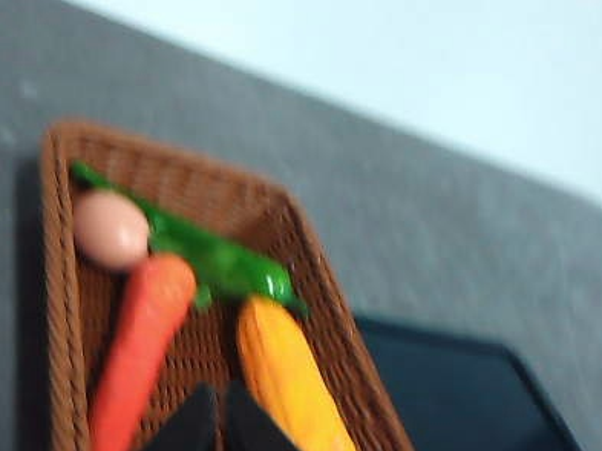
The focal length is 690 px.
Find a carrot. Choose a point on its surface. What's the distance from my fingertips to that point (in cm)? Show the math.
Where the fingertips would meet: pixel (225, 401), depth ≈ 12.3 cm
Carrot: pixel (137, 342), depth ≈ 35.8 cm
Ahead = object depth - fingertip depth = 35.8 - 12.3 = 23.5 cm
Right of the fingertips ≈ -4.4 cm
Down from the fingertips ≈ 2.6 cm
Straight-line distance = sqrt(ahead^2 + right^2 + down^2) = sqrt(23.5^2 + (-4.4)^2 + 2.6^2) = 24.0 cm
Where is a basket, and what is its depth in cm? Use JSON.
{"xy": [69, 370], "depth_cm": 30.0}
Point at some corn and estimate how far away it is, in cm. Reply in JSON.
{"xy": [297, 391], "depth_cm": 37.2}
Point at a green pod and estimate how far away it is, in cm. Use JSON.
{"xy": [209, 256], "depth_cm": 43.4}
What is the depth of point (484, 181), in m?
0.94
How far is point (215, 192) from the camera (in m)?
0.51
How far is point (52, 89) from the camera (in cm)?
57.2
